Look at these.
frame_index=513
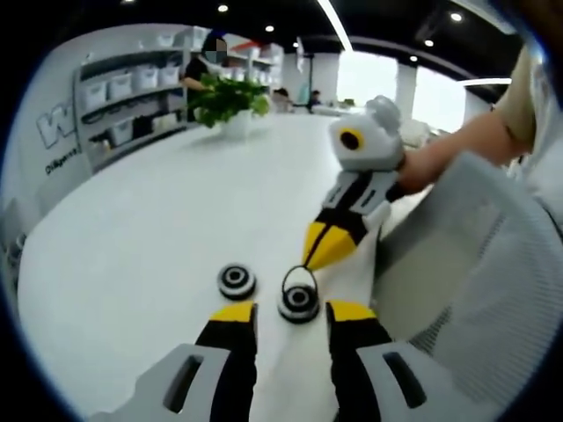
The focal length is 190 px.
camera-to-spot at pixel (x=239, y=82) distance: 0.611 m
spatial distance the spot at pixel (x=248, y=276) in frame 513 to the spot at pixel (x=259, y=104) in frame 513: 0.715 m
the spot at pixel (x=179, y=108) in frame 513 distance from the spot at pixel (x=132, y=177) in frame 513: 2.495 m
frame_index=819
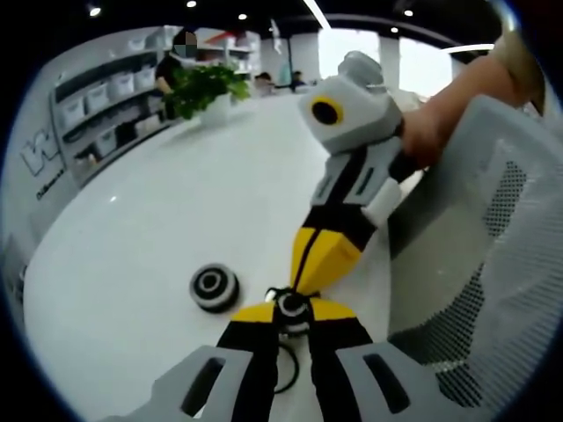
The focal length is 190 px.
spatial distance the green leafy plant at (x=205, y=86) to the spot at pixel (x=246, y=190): 0.555 m
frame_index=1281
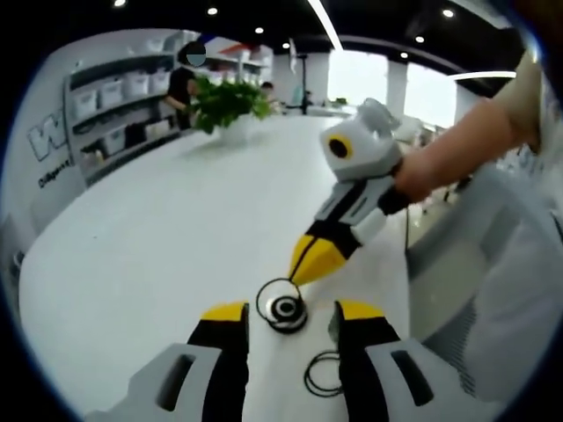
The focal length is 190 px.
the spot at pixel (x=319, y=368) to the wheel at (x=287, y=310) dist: 0.071 m
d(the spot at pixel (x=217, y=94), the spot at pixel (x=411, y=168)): 0.712 m
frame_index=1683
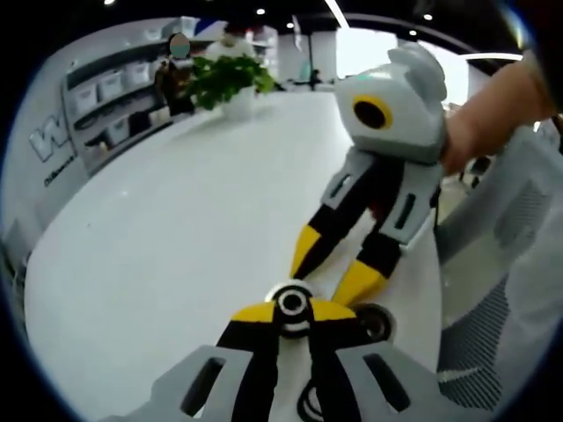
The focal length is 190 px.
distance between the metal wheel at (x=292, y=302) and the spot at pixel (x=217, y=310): 0.069 m
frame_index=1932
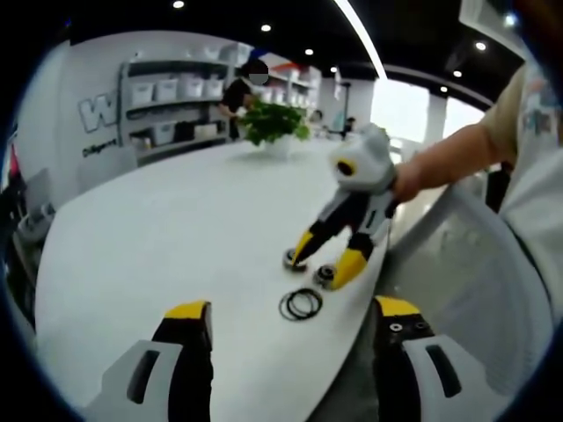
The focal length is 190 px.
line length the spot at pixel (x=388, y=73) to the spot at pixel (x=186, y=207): 5.548 m
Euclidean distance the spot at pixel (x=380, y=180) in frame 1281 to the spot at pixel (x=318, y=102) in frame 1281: 5.031 m
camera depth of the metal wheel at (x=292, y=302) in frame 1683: 0.122 m
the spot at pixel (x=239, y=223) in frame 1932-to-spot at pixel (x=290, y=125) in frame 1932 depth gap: 0.390 m
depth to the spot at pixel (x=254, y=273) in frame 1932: 0.282 m
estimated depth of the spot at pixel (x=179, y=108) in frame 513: 2.133 m
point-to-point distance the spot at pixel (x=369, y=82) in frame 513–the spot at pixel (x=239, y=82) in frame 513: 4.645 m
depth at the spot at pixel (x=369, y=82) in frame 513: 3.534 m
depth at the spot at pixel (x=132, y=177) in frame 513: 0.465 m
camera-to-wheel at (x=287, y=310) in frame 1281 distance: 0.169 m
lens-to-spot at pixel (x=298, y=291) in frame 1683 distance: 0.127 m
